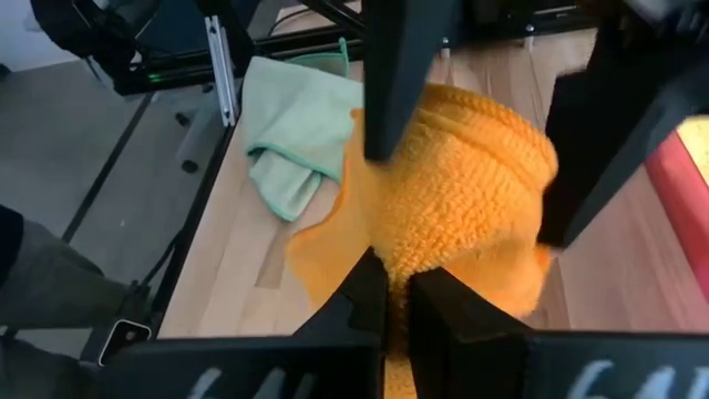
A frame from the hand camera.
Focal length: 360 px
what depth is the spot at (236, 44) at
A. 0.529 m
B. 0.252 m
A.
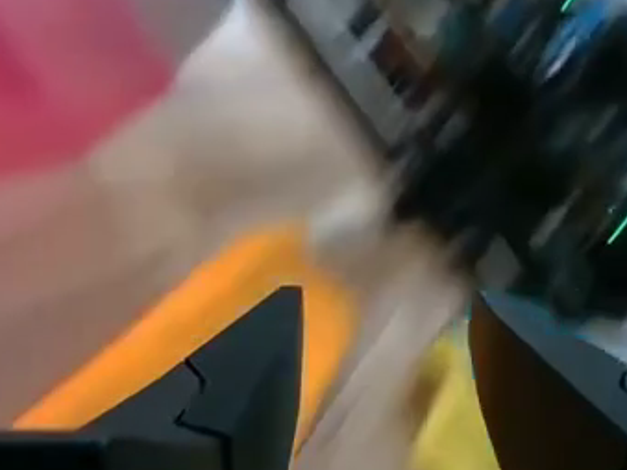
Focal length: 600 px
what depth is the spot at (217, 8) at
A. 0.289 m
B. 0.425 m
B.
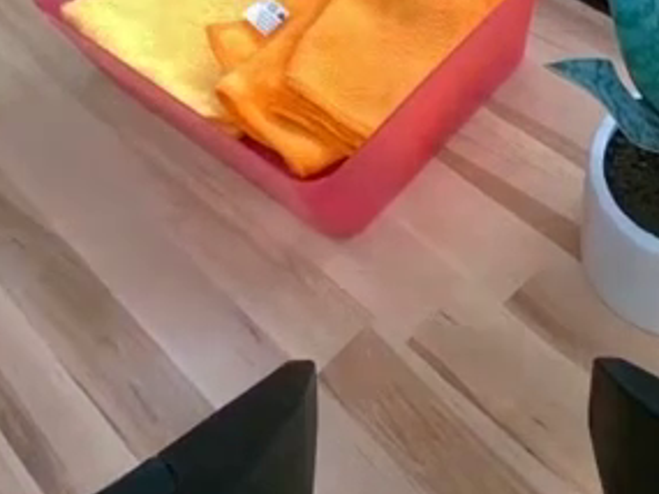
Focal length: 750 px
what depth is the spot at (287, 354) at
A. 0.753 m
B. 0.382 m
B.
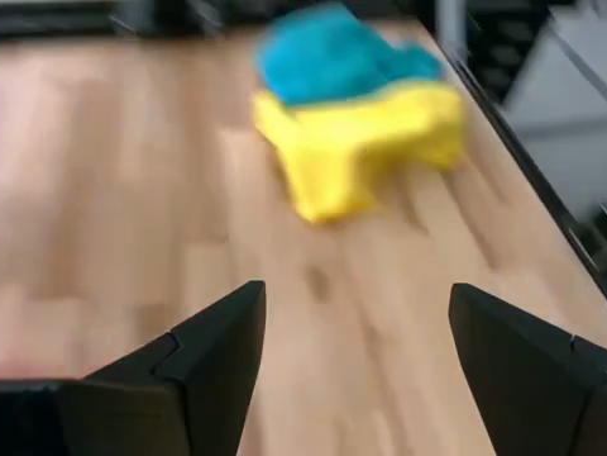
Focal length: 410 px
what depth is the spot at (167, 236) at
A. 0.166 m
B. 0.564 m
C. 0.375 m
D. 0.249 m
C.
